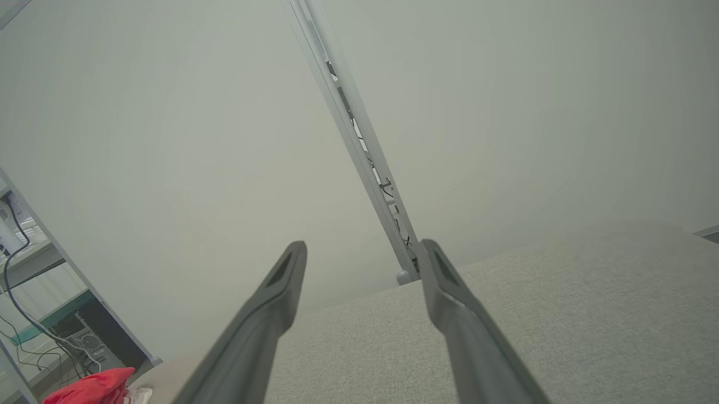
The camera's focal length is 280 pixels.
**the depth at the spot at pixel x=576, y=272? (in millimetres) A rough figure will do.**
It's roughly 331 mm from the lens.

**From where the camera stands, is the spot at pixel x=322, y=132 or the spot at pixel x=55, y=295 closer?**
Going with the spot at pixel x=322, y=132.

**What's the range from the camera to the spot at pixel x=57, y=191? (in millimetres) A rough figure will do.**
It's 751 mm away.

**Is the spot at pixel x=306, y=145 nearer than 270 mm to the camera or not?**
No.

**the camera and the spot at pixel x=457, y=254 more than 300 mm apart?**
Yes.

